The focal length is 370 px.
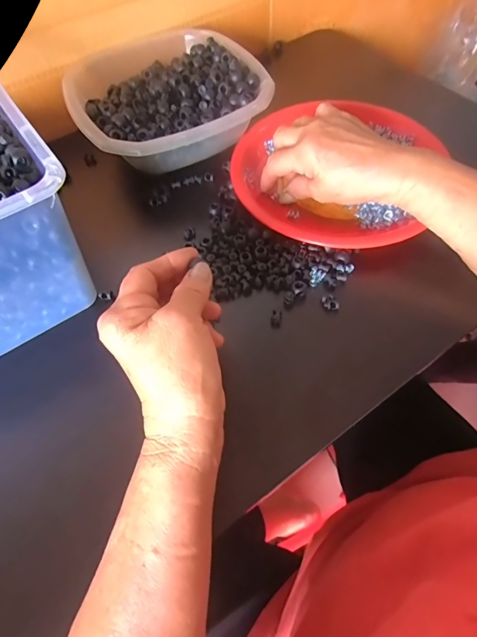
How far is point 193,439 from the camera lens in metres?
0.209

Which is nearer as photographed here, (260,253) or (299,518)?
(260,253)

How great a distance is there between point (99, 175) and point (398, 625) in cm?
52.0

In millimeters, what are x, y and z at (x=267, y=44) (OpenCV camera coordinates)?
(45, -417, 564)

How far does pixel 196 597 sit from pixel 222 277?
244mm

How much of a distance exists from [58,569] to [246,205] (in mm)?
427

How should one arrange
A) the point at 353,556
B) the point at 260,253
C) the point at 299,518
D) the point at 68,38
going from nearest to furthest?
the point at 353,556 → the point at 260,253 → the point at 68,38 → the point at 299,518

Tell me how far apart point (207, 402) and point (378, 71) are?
1.940 ft

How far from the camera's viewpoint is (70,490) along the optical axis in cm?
45.7

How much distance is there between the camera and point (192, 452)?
8.19 inches

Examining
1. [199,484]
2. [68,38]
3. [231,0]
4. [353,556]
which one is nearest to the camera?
[199,484]

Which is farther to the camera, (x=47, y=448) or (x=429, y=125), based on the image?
(x=429, y=125)

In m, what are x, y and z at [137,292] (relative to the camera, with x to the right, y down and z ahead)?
(-0.065, -0.017, 0.240)

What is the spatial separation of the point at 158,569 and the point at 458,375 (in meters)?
0.896

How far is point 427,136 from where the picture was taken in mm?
417

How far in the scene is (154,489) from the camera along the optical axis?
0.660 ft

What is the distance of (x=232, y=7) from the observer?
0.511 meters

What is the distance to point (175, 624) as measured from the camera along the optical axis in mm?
189

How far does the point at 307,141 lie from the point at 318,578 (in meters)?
0.376

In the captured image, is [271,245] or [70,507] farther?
[70,507]

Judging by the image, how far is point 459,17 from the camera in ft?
2.163

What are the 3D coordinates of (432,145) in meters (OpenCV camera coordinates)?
(0.214, -0.191, 0.409)

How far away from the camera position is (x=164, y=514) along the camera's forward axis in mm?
198
